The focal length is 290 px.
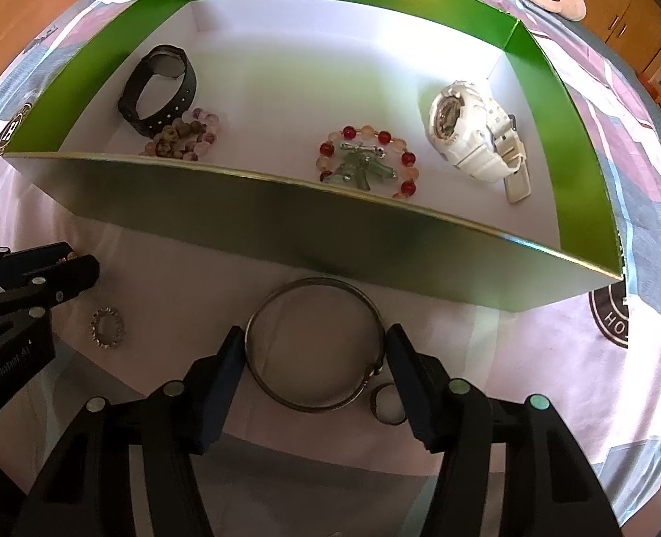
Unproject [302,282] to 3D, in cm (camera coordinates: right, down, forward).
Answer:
(-1.2, 0.6, 12.9)

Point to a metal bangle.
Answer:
[317, 341]

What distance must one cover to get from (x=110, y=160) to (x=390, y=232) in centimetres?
8.4

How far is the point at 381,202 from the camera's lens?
64 mm

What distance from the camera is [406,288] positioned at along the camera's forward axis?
0.129 meters

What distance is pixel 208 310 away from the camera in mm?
124

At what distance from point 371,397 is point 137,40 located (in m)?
0.265

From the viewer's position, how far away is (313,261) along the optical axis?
0.119 m

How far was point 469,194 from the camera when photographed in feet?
0.497

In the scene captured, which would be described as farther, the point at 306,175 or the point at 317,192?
the point at 306,175

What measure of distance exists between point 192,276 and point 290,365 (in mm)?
62

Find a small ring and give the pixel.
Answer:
(386, 405)

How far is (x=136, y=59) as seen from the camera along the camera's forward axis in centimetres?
13.1

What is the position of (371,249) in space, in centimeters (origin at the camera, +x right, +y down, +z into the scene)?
(1.3, -0.6, 9.3)

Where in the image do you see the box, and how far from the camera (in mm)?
(300,228), 88 mm

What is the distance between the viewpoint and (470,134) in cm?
12.5

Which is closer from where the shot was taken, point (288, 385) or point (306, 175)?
point (288, 385)

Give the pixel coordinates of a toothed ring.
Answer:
(106,322)

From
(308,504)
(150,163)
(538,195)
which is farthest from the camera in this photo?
(538,195)

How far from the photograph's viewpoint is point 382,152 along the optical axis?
0.142m

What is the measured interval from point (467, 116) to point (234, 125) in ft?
0.430
